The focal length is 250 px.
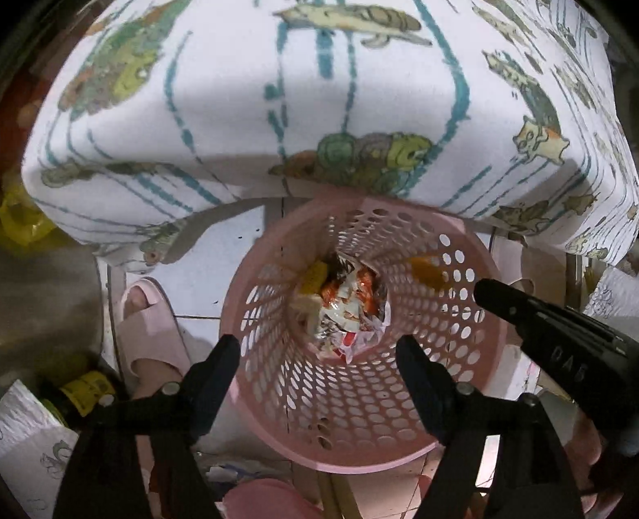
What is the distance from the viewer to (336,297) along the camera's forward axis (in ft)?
1.07

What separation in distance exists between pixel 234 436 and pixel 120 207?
0.42 m

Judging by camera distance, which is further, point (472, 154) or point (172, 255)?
point (172, 255)

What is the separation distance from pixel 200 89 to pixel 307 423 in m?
0.26

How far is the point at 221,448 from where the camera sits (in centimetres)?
33.9

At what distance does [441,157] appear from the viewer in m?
0.08

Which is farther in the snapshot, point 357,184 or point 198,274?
point 198,274

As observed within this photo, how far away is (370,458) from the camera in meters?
0.17

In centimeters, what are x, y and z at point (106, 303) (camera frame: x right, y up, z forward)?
(-36.5, -7.0, 30.7)

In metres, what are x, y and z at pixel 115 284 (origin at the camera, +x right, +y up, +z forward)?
(-0.353, -0.039, 0.324)

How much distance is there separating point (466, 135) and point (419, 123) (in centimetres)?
2.0

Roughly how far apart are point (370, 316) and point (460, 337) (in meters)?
0.14

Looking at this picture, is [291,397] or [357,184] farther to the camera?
[291,397]

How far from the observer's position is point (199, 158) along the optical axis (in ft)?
0.25

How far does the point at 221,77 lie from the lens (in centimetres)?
5.2

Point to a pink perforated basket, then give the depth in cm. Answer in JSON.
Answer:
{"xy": [361, 404], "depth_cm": 26.3}

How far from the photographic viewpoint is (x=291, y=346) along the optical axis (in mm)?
331

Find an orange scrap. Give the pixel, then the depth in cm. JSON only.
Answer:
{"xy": [428, 274], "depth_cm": 27.3}

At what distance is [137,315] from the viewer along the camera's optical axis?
31.0 centimetres
